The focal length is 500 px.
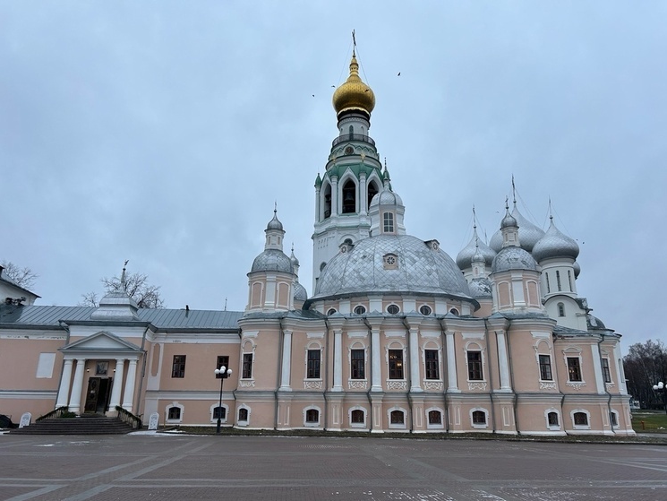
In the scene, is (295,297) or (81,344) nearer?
(81,344)

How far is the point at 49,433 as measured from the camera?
86.2 ft

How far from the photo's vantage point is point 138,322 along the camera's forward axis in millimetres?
31677

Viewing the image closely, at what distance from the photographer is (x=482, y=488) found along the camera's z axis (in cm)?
1038

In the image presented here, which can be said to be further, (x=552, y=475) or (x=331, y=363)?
(x=331, y=363)

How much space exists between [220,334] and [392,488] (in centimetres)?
2526

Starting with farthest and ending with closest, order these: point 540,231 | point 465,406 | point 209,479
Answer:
1. point 540,231
2. point 465,406
3. point 209,479

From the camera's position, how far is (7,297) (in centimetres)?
3801

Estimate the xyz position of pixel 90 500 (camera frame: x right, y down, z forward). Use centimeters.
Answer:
(-416, 429, 856)

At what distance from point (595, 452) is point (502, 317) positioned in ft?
36.3

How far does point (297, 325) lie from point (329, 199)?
80.6 ft

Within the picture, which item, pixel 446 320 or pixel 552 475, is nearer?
pixel 552 475

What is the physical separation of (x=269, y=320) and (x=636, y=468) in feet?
69.4

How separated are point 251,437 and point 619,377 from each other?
81.9 ft

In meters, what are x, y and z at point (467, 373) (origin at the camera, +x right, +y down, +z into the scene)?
(8.19, 7.48, 30.44)

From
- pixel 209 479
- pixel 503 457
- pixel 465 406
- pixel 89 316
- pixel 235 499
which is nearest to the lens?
pixel 235 499

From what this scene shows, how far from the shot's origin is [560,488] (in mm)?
10464

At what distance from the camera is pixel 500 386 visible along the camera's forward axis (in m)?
29.6

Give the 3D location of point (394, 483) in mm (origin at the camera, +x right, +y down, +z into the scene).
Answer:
(1326, 5068, 10868)

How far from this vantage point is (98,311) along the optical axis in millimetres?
32425

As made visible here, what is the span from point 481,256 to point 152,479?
1496 inches

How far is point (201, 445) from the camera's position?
1973 centimetres

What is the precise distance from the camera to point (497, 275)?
32758mm
